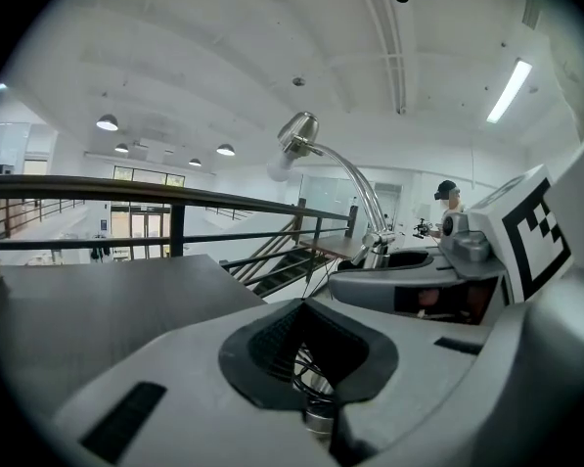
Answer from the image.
| depth to pixel (371, 141) | 2.68 m |
| nearest pick (pixel (306, 279), pixel (401, 128)) | pixel (306, 279) |
| shallower of pixel (215, 246) and pixel (318, 199) | pixel (215, 246) |
| Euclidean distance pixel (199, 192) to pixel (371, 141) | 3.52 m |
